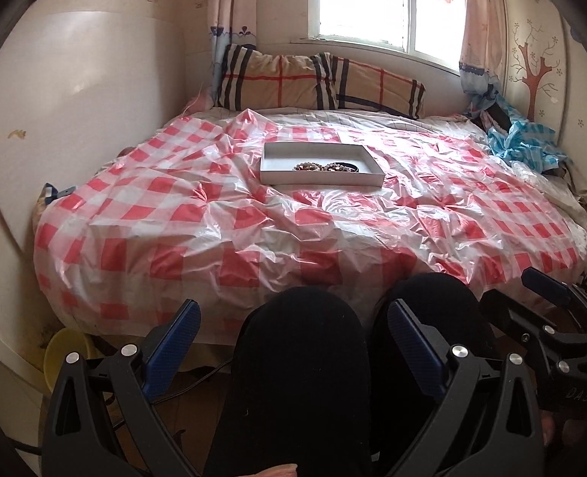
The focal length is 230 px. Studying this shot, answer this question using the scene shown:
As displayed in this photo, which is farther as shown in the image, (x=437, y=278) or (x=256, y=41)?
(x=256, y=41)

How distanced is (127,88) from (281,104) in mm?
762

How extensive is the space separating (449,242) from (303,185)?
31.9cm

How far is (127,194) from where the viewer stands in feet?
1.296

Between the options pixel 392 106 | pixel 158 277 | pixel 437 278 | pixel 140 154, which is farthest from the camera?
pixel 392 106

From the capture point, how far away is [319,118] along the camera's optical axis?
0.985 metres

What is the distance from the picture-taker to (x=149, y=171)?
1.583 feet

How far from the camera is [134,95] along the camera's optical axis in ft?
2.255

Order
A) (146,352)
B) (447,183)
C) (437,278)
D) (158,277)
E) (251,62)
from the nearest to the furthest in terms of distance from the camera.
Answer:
(146,352)
(437,278)
(158,277)
(447,183)
(251,62)

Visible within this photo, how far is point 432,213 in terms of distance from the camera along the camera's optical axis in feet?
1.347

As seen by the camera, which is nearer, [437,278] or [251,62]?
[437,278]

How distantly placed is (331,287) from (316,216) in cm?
11.6

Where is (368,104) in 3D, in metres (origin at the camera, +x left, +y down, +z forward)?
(-0.414, -0.731, 1.080)

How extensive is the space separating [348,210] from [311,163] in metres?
0.187

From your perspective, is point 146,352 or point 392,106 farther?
point 392,106

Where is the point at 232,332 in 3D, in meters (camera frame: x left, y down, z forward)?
(0.090, 0.138, 0.315)

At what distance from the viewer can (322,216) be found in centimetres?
35.5

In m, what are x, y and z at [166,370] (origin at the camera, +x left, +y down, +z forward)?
(0.049, 0.051, 0.069)

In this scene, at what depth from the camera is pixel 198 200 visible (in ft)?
1.353

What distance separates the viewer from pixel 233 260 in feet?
1.015

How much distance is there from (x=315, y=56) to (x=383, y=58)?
43.5 cm

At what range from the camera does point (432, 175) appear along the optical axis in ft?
1.728

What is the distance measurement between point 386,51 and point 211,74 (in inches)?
40.92
